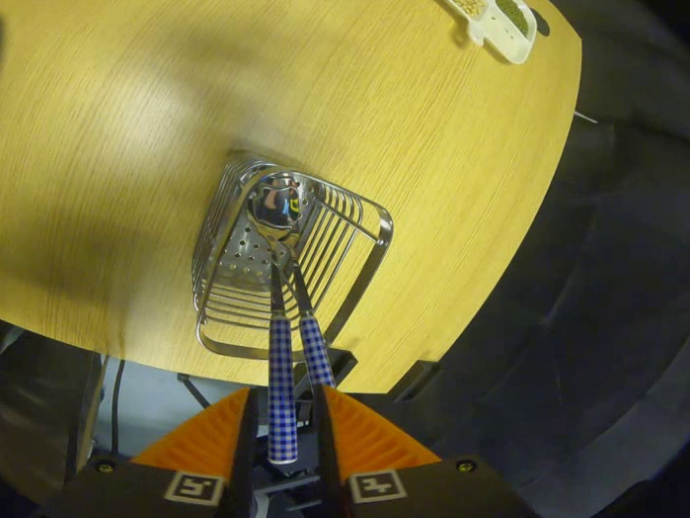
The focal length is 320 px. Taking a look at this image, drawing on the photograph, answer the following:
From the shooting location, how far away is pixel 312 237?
256 millimetres

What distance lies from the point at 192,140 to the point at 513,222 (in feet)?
1.18

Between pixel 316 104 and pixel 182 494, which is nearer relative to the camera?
pixel 182 494

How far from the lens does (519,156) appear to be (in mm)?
321

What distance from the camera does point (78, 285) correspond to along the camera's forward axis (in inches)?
7.43

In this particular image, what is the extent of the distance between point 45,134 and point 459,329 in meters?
0.50

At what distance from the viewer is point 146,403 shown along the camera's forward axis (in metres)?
1.13

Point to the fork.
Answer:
[310,332]

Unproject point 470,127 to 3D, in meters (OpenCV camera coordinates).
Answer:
(0.128, -0.145, 0.276)

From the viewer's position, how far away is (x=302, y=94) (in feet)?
0.67

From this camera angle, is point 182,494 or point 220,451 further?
point 220,451

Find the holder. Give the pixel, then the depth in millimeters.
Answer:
[283,257], 248 millimeters

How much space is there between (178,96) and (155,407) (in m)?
1.54

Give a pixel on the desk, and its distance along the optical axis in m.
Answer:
(124, 115), 0.158 m

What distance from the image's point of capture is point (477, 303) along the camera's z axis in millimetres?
404

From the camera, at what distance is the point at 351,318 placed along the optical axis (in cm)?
31.7

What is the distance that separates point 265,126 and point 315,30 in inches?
3.93

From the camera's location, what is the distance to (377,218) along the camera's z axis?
276 mm

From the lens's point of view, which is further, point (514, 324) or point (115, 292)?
point (514, 324)

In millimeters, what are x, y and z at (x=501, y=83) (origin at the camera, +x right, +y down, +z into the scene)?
(180, -213, 270)
